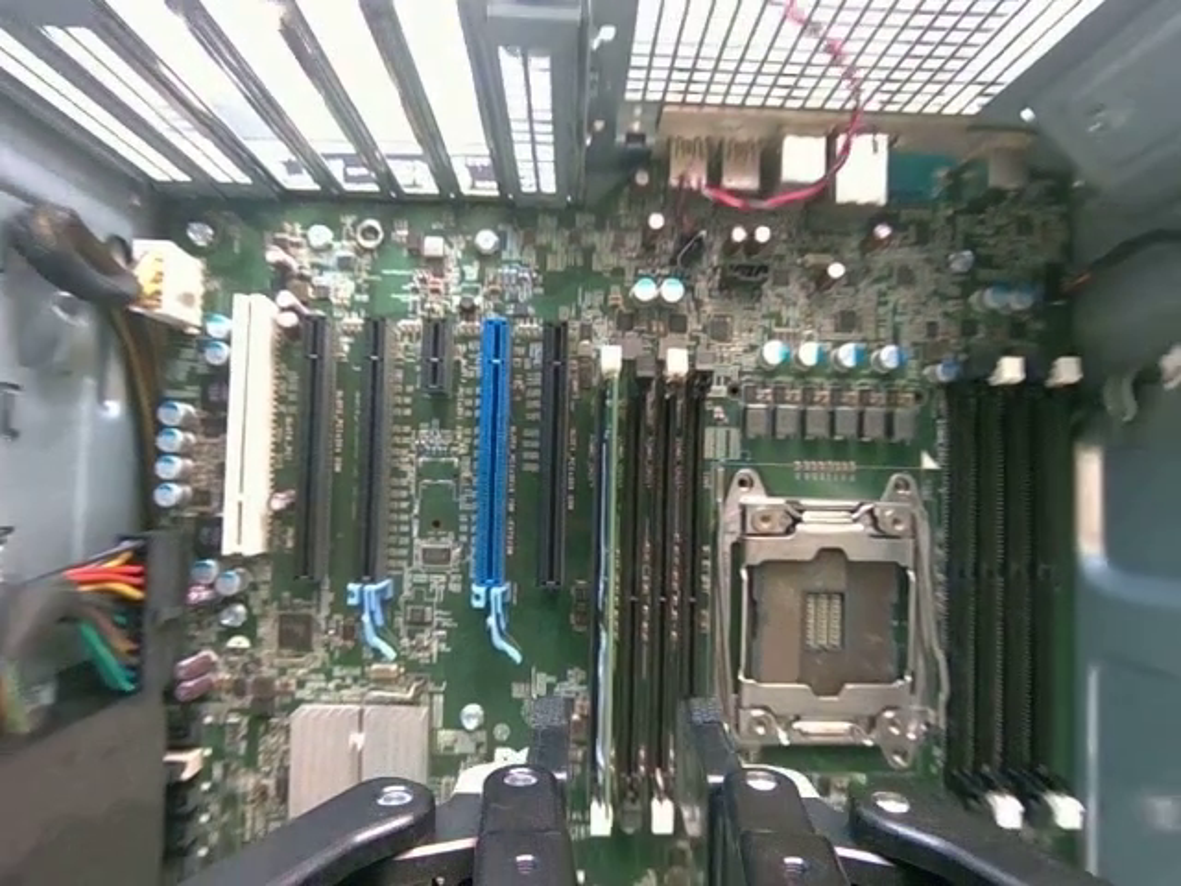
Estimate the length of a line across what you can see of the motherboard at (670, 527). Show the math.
True size: about 30.8 cm
Opposite edges: (196, 548), (1066, 510)
Size in the image = sqrt((1066 - 196)^2 + (548 - 510)^2) = 871 px
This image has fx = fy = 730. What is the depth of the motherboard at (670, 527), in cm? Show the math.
Depth = focal length * true size / size in the image = 730 * 30.8 / 871 = 25.8 cm
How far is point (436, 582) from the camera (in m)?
0.253
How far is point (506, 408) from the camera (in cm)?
24.8
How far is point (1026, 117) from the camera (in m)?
0.225
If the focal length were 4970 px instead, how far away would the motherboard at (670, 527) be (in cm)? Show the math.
Depth = focal length * true size / size in the image = 4970 * 30.8 / 871 = 175.7 cm
